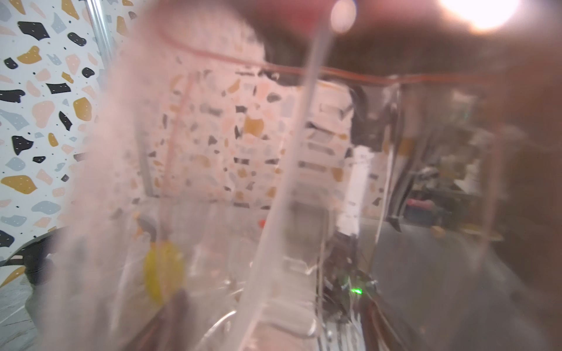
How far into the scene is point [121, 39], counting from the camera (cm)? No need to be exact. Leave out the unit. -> 63
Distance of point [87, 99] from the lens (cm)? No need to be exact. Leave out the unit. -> 62
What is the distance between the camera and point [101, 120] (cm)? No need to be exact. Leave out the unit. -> 55
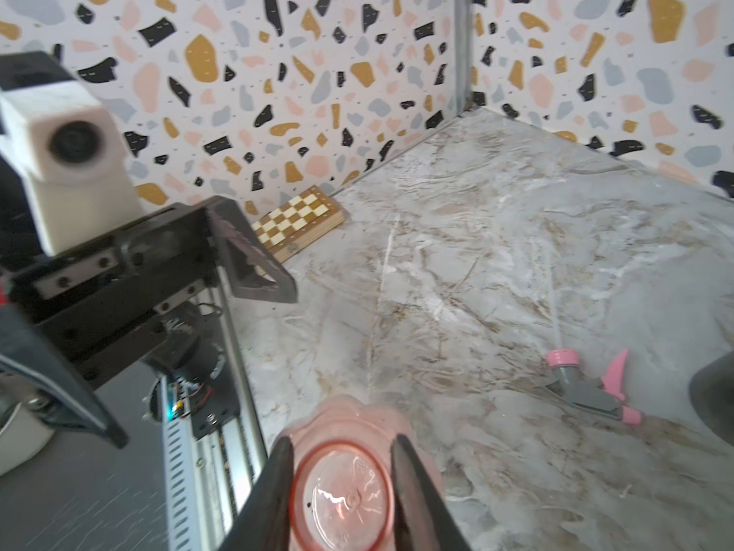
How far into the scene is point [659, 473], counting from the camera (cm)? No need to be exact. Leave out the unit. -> 32
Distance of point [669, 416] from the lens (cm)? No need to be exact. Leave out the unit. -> 34
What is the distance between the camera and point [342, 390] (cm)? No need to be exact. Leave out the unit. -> 43
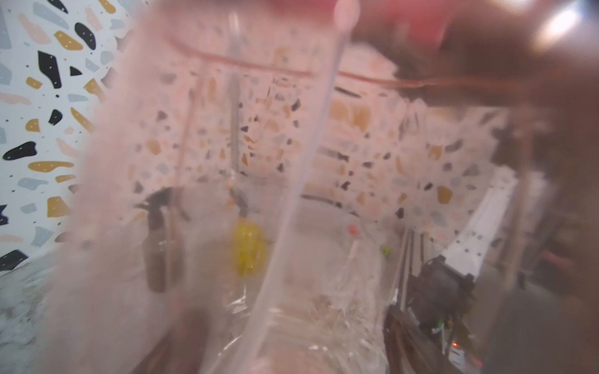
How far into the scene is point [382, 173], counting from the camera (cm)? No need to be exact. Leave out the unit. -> 65
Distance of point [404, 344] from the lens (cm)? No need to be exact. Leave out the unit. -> 8
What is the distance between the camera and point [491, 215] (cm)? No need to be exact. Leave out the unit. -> 38
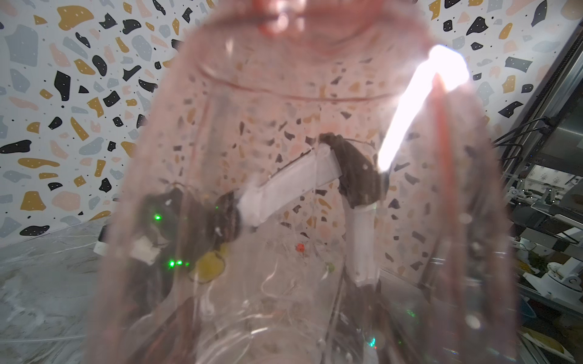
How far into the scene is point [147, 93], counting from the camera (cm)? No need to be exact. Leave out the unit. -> 63
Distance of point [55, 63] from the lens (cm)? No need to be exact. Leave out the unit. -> 44
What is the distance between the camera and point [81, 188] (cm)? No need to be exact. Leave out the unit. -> 56
